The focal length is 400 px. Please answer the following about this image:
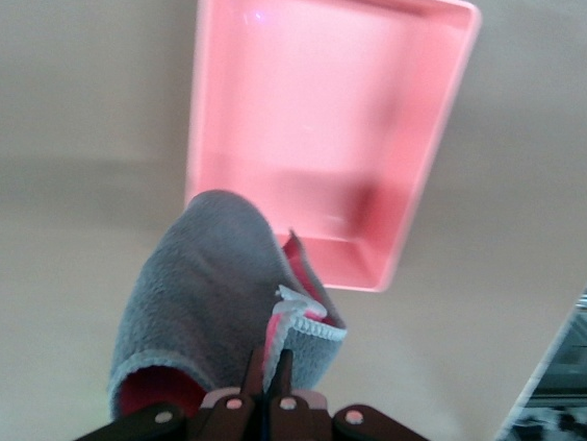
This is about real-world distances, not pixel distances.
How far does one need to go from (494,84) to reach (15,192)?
606 millimetres

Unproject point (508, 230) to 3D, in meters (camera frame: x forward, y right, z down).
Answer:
(0.585, 0.317, 0.015)

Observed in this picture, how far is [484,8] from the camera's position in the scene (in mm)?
445

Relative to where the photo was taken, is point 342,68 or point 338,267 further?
point 338,267

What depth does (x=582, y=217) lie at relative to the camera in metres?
0.585

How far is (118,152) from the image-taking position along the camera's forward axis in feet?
1.612

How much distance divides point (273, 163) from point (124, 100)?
186mm

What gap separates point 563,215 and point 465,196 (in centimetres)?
16.2

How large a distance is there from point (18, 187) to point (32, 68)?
0.149m

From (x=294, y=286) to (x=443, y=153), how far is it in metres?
0.391

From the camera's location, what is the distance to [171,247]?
211mm

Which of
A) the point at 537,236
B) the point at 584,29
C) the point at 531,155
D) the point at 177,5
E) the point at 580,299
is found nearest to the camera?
the point at 177,5

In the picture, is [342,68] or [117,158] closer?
[342,68]

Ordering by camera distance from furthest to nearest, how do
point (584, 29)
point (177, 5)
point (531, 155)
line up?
1. point (531, 155)
2. point (584, 29)
3. point (177, 5)

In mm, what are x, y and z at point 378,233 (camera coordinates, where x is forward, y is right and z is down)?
(522, 110, 16)

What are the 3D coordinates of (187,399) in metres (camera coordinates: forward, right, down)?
(0.181, -0.048, 0.081)

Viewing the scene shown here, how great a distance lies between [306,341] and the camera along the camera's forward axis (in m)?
0.167

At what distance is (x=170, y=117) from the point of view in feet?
1.565

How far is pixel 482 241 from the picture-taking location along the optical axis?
59.1cm

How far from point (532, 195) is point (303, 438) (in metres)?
0.578

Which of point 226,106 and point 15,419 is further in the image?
point 15,419

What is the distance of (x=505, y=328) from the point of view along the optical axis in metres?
0.679

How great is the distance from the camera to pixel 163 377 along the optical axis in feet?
0.583
